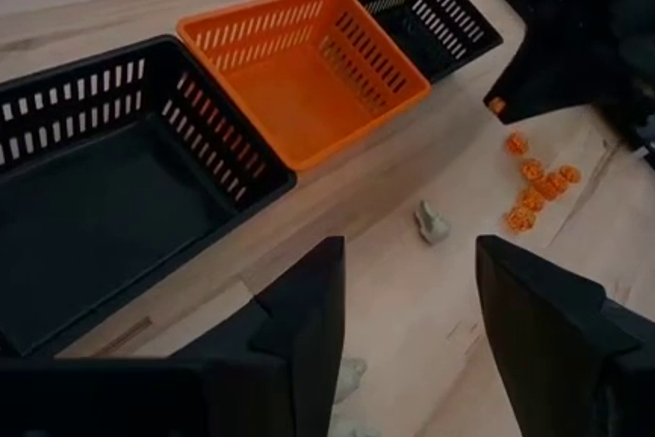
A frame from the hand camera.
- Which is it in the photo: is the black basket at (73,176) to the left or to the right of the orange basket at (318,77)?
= left
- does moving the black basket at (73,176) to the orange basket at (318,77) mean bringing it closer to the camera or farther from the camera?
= farther
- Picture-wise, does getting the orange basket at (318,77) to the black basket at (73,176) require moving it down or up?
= down
